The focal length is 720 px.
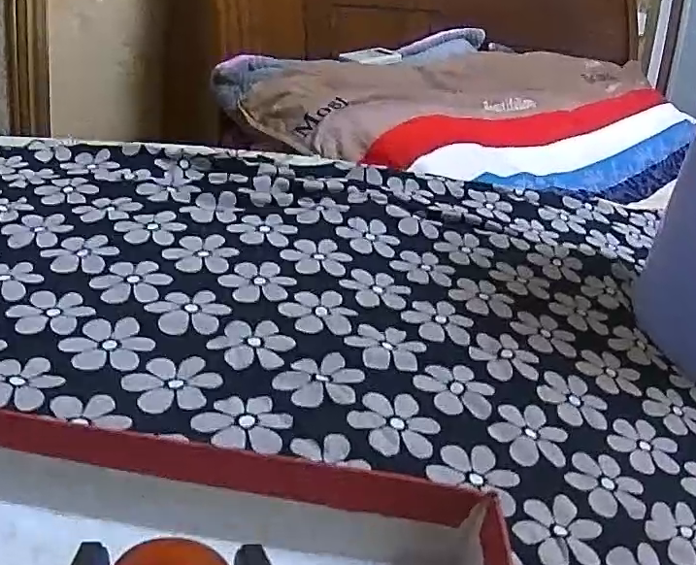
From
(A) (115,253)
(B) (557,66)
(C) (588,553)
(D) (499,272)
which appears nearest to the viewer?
(C) (588,553)

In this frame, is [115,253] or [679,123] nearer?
[115,253]

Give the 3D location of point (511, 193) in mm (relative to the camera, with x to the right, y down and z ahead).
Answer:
(123, -67, 529)

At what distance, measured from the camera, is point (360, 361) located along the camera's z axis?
31.7 cm

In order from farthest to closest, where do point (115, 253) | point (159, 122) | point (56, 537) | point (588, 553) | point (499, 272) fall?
1. point (159, 122)
2. point (499, 272)
3. point (115, 253)
4. point (588, 553)
5. point (56, 537)

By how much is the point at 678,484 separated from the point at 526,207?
0.276m

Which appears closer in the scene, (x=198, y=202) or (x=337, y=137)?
(x=198, y=202)

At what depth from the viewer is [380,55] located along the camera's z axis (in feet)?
4.164

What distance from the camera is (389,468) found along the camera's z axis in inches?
10.20

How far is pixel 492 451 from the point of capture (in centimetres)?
28.1

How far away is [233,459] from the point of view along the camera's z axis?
0.646 feet

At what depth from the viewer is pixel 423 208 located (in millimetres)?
471

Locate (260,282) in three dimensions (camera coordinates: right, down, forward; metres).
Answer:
(-0.044, 0.000, 0.361)

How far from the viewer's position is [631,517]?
0.858 feet

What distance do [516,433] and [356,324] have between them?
0.306ft

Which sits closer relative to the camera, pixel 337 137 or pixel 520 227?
pixel 520 227

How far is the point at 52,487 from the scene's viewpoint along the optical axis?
0.651ft

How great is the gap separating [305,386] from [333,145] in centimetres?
66.4

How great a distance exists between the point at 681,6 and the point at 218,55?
2.658 metres

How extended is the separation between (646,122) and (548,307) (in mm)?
1357

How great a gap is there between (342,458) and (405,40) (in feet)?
4.145

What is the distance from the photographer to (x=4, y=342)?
0.924 feet

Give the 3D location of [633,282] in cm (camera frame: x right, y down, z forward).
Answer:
(19.1, -0.5, 45.6)
